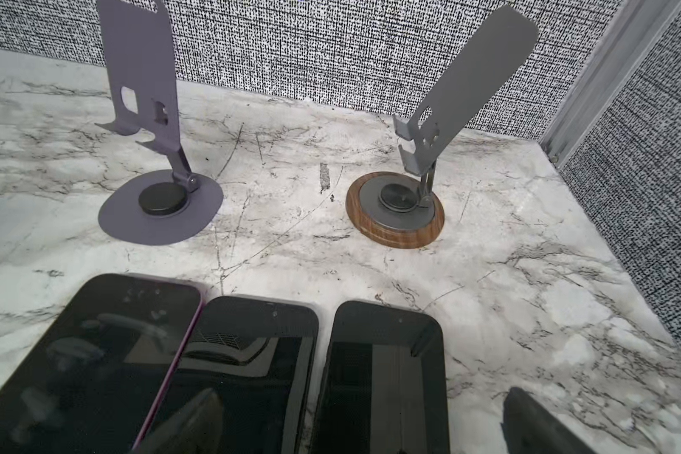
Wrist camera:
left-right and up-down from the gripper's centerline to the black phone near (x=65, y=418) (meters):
0.133 left; 0.038 down
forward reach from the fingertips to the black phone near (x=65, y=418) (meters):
0.022
